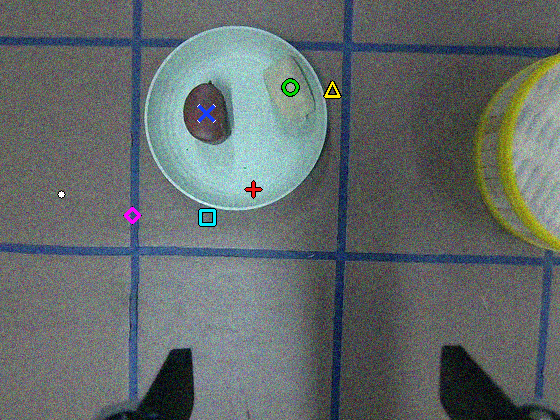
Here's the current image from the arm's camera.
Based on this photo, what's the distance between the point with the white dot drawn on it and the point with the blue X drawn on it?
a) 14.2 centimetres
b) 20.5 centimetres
b) 20.5 centimetres
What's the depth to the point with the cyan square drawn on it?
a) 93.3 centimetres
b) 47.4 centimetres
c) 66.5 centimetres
b) 47.4 centimetres
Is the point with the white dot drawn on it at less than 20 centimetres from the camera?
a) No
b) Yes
a) No
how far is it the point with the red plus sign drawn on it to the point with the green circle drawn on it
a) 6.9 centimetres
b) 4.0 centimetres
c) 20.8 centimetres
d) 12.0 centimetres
d) 12.0 centimetres
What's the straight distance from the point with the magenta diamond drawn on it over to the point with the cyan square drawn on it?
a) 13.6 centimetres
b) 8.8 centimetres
b) 8.8 centimetres
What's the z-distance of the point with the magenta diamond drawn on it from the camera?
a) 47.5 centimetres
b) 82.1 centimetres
a) 47.5 centimetres
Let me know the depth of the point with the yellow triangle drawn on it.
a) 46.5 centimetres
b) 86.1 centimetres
a) 46.5 centimetres
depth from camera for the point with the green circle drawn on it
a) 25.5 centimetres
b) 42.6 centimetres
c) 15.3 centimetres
b) 42.6 centimetres
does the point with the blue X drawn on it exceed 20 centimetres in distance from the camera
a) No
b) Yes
b) Yes
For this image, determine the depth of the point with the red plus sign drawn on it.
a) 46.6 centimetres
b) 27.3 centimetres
a) 46.6 centimetres
